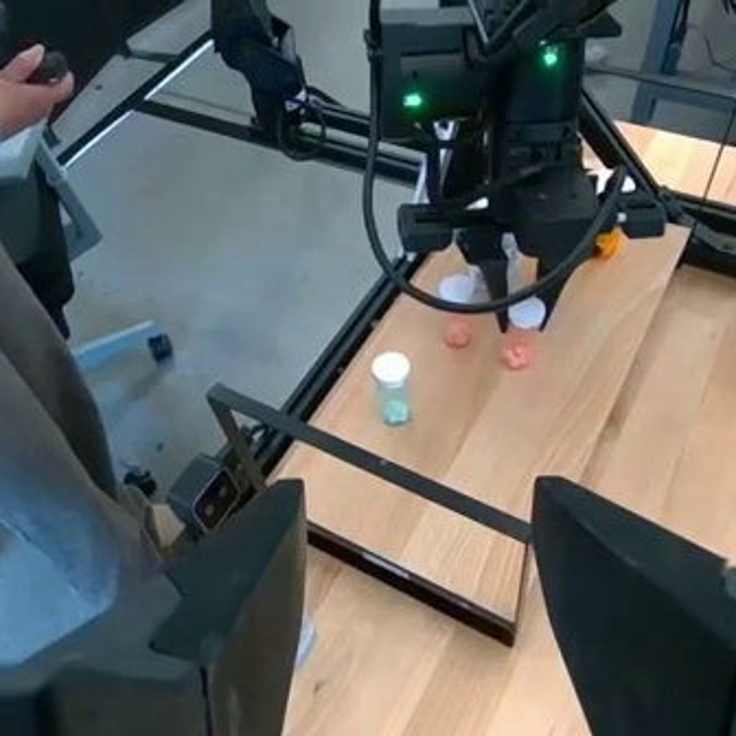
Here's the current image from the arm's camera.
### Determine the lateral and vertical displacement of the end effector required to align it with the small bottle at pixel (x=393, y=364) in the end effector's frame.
0.3 inches right, 4.2 inches down

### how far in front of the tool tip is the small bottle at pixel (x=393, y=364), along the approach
15.0 inches

